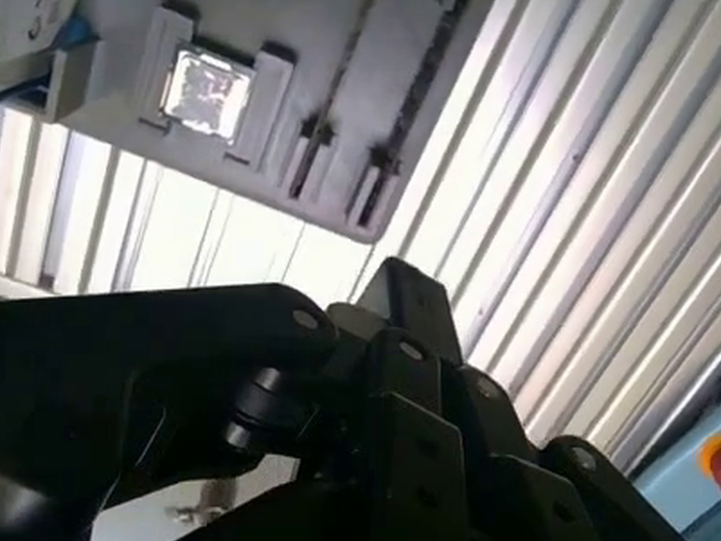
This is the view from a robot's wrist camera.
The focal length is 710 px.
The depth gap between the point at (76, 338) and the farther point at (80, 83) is 25 cm.
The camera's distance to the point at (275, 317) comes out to 11 cm.
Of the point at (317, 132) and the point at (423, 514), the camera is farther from the point at (317, 132).
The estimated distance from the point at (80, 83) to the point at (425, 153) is 17 cm.
